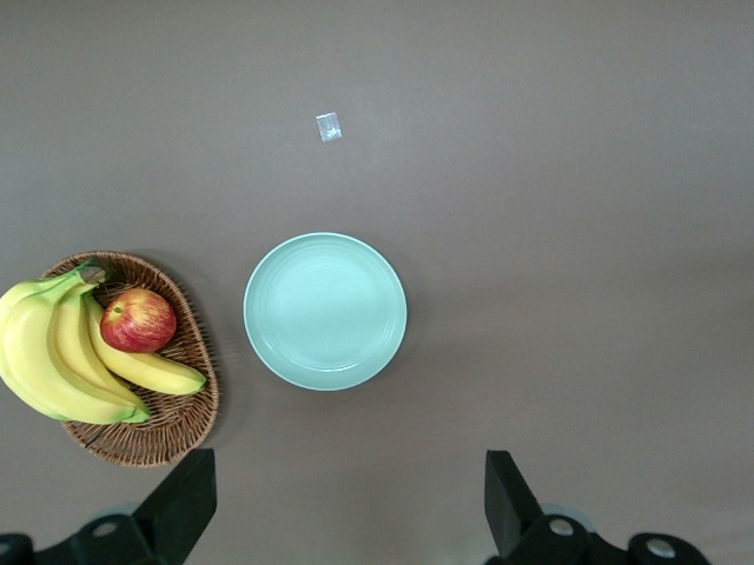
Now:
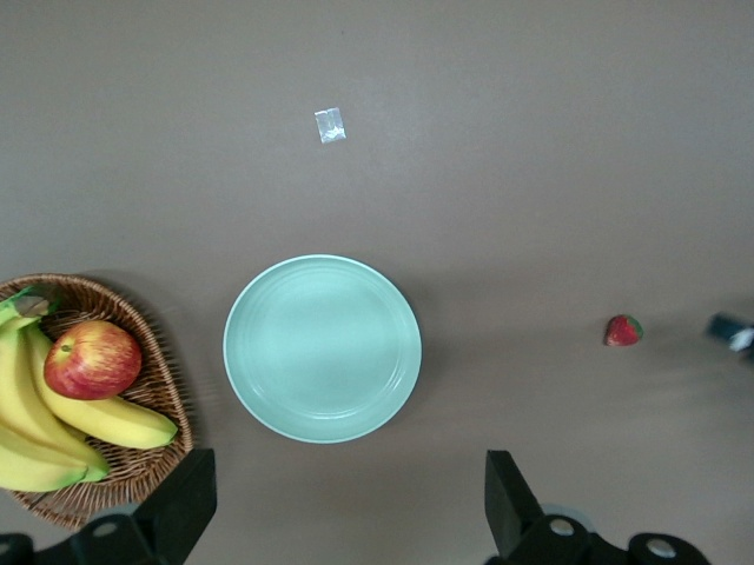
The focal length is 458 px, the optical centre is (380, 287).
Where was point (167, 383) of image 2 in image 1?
[198, 340]
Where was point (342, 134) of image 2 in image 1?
[339, 134]
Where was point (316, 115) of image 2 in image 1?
[317, 119]
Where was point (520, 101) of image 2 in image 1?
[484, 105]
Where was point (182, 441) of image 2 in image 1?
[209, 390]
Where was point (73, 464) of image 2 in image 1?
[125, 404]
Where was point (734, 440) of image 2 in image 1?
[674, 388]
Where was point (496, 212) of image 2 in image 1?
[467, 196]
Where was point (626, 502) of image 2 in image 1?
[584, 442]
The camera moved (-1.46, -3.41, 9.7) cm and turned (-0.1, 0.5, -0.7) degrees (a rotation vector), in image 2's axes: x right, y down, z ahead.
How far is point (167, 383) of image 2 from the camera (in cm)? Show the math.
Match in image 1: (198, 340)
Lens distortion: small
With the camera's turn undone = (198, 340) rotated by (0.1, -0.5, 0.7) degrees = (193, 337)
Shift in y = 337 − 383 = -46 px
Pixels from centre = 337 − 287 = 50 px
Depth = (focal length × move down − pixels from centre × move ahead) / shift = (458 × (-3.41) − 50 × 9.7) / (-46) = (-1561.78 − 485) / (-46) = -2046.78 / (-46) = 44.5 cm
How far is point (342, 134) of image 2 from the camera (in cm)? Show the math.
Match in image 1: (339, 134)
Lens distortion: small
With the camera's turn undone = (339, 134) rotated by (0.1, -0.5, 0.7) degrees = (337, 132)
Shift in x = 337 − 342 = -5 px, too small to triangulate
Depth by eye ≈ 44.4 cm
